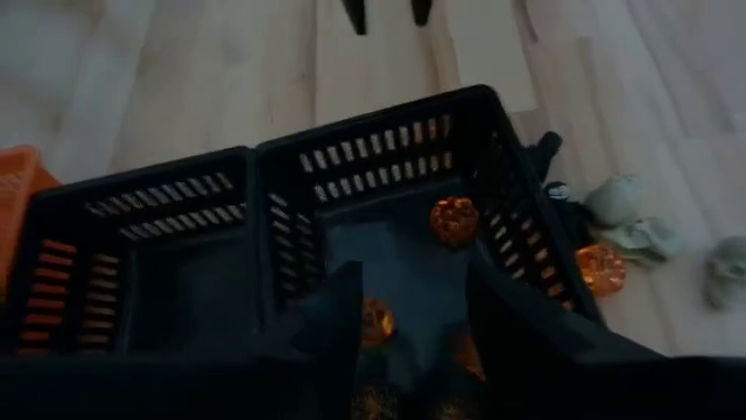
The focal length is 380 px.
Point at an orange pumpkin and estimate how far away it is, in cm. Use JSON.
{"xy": [373, 321], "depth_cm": 17.8}
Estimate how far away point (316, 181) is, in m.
0.19
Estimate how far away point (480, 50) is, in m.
0.25
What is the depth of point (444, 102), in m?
0.17
